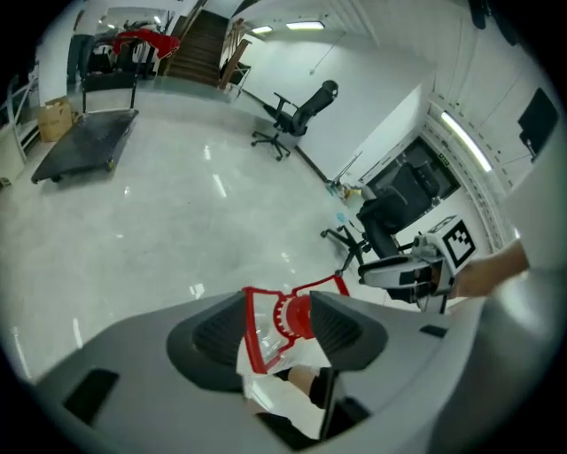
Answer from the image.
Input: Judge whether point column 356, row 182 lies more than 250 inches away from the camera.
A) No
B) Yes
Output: A
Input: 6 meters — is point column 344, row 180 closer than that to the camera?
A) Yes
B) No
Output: A
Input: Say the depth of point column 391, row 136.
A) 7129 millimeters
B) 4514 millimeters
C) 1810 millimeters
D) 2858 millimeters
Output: C
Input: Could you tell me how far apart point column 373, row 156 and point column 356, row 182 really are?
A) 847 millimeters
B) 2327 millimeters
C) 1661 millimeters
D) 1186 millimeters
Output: A
